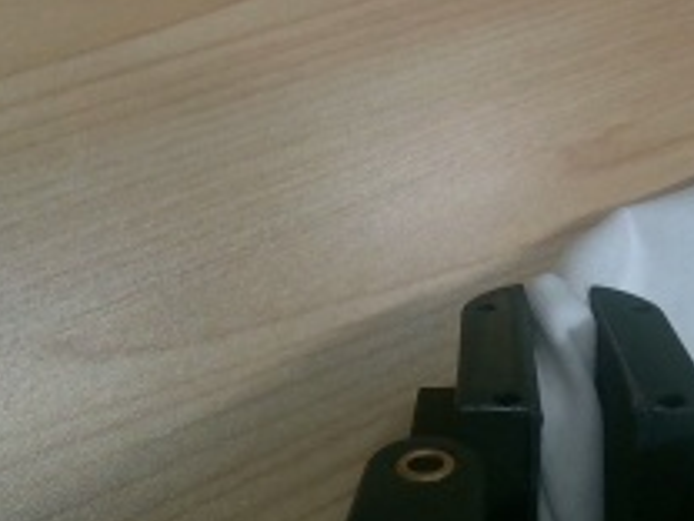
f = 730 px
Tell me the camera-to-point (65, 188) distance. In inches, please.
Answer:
4.4
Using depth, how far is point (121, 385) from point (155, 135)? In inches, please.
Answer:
1.6
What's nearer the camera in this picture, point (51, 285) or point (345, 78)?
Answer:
point (51, 285)
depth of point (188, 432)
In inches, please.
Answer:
4.0
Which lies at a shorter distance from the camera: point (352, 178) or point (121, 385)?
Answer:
point (121, 385)
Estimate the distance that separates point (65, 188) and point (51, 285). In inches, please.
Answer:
0.6
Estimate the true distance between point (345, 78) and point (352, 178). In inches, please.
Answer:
0.8
